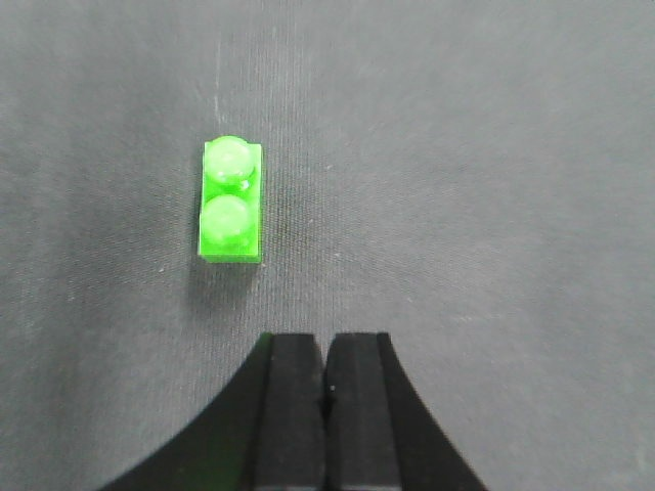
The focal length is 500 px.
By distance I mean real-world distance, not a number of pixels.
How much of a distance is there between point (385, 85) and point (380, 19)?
0.047m

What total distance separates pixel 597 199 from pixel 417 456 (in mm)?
298

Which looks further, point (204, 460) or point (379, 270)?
point (379, 270)

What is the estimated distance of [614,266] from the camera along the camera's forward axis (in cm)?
31.1

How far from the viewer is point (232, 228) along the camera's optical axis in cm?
25.3

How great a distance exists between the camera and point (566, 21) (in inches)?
13.53

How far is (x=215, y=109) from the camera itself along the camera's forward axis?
31.7 centimetres

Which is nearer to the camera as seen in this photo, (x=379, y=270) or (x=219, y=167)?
(x=219, y=167)

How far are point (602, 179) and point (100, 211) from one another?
0.310m

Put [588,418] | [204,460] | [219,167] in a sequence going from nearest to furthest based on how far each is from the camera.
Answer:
1. [204,460]
2. [219,167]
3. [588,418]

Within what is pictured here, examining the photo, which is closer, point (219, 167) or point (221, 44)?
point (219, 167)

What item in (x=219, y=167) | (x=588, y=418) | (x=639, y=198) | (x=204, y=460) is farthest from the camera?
(x=639, y=198)

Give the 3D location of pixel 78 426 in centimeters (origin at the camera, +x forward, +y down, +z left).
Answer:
(27.8, 11.1, 12.9)

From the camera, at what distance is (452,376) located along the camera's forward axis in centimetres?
29.0

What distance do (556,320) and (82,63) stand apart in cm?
32.7

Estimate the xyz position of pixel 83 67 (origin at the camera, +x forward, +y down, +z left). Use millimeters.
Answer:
(315, -96, 144)

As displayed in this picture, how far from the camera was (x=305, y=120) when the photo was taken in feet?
1.039

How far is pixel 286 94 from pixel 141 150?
0.313ft

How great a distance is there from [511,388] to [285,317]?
0.446 ft

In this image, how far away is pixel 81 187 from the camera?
0.302 metres

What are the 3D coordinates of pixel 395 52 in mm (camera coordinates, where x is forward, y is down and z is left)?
(330, -111, -52)

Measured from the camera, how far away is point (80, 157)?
305 millimetres

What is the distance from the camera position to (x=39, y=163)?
0.993 feet
